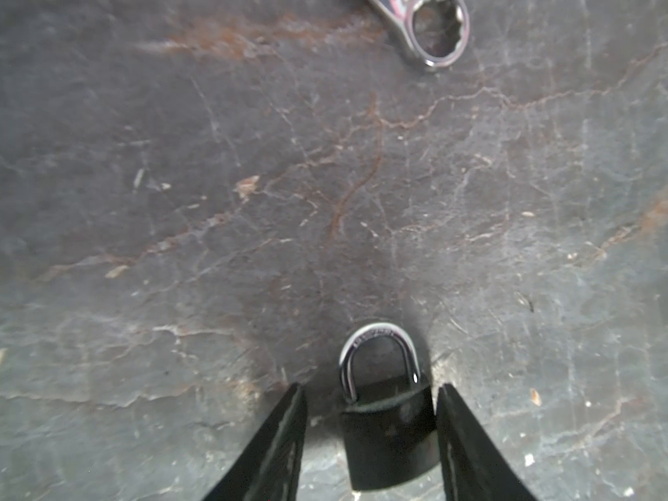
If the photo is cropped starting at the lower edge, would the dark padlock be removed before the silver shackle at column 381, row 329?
Yes.
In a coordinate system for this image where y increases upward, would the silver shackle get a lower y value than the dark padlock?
No.
